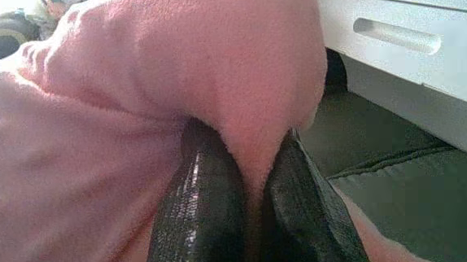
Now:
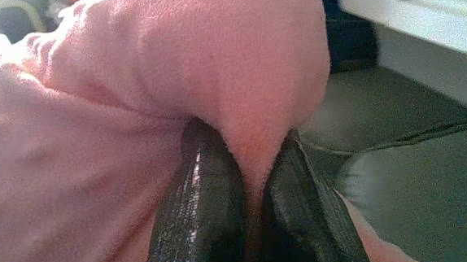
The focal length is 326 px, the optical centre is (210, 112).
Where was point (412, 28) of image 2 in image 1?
[368, 58]
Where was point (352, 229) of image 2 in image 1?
on the gripper
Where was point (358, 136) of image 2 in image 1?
[319, 165]
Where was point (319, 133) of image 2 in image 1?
hidden
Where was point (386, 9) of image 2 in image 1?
[346, 39]
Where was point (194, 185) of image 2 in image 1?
on the gripper
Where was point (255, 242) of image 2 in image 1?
on the gripper
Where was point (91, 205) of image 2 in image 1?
moved
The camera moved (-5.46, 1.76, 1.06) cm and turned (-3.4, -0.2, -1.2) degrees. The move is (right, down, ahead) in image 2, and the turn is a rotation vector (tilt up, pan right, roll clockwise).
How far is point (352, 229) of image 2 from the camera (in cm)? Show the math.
In image 1: it moves with the camera, so can't triangulate
Depth ~ 6.2 cm
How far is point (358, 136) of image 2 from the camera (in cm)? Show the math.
In image 1: (319, 165)
Lens distortion: small
Corrected for the turn = (319, 165) rotated by (3.4, 0.2, 1.2) degrees = (318, 148)
Shift in x = 318 - 358 = -40 px
Pixels from centre = 318 - 210 = 108 px
Depth = (focal length * move right - pixels from centre * move ahead) / shift = (326 * (-5.46) - 108 * 1.06) / (-40) = (-1779.96 - 114.48) / (-40) = -1894.44 / (-40) = 47.4 cm
